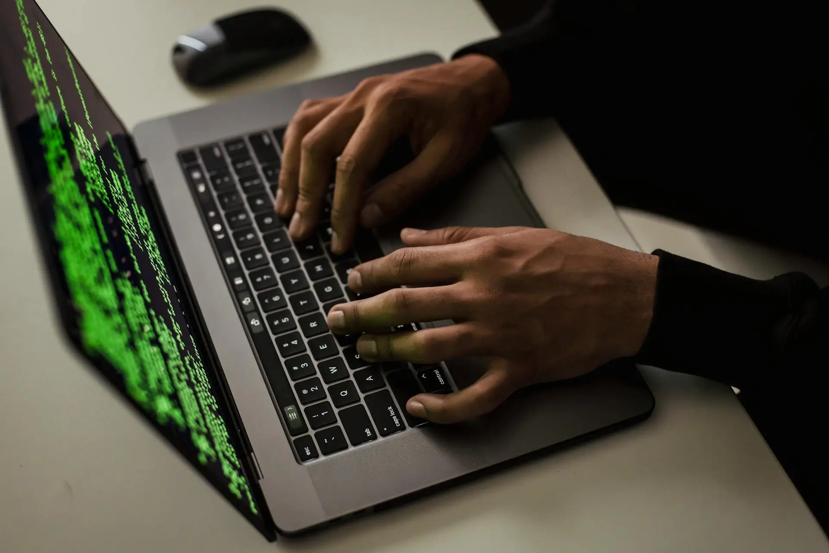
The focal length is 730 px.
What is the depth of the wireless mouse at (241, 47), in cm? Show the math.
Edges: (173, 68), (301, 22)
True span ~ 15.8 cm
Span in the image = sqrt((301 - 173)**2 + (68 - 22)**2) = 136 px
Depth = focal length * true span / span in the image = 730 * 15.8 / 136 = 84.8 cm
